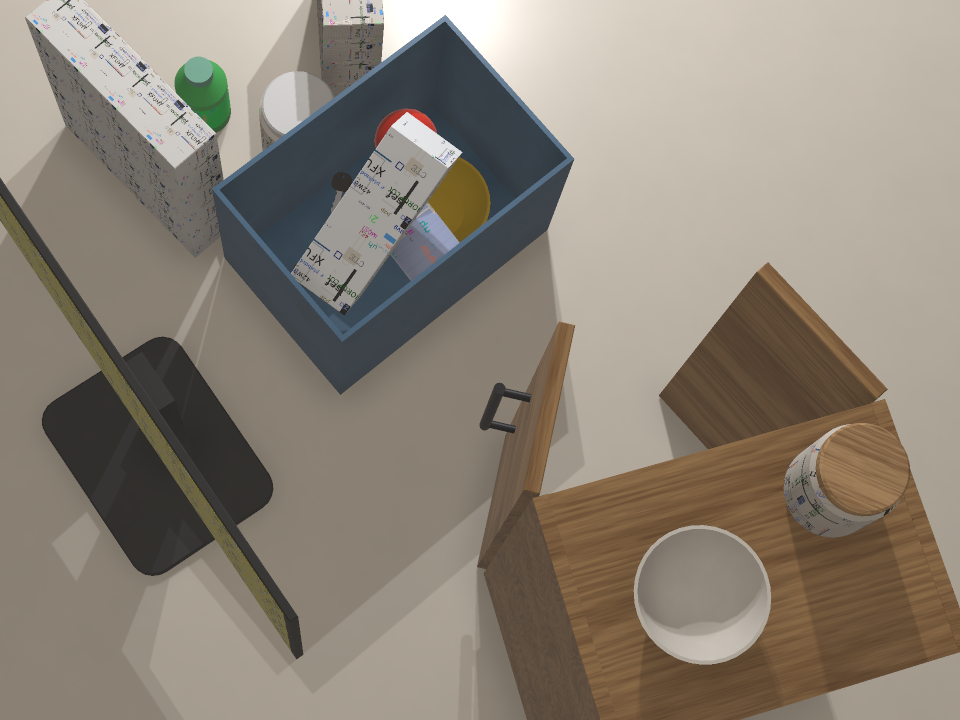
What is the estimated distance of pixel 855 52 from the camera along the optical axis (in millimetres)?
2052

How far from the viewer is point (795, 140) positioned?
201.7 centimetres

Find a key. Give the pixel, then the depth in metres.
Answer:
(340,186), 1.854 metres

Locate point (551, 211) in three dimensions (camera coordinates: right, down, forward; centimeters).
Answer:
(7.7, -16.0, 189.2)

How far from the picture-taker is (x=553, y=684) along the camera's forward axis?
1.58 metres

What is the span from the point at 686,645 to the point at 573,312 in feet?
2.04

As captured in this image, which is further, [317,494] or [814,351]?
[317,494]

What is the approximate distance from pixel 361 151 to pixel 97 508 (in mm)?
483

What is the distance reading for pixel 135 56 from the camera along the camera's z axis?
5.513 feet

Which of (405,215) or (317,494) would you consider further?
(317,494)

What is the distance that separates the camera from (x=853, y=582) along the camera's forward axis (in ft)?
4.68

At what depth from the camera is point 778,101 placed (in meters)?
2.03

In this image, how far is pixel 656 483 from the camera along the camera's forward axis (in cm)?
143.2

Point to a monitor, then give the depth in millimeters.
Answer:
(131, 461), 1848 millimeters

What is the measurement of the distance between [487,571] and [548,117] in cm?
53.2

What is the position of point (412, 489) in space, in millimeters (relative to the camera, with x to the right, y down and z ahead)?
(-72, 139, 1877)

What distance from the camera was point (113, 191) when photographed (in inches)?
76.07

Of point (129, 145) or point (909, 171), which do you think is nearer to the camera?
point (129, 145)

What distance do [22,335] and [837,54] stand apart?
983mm
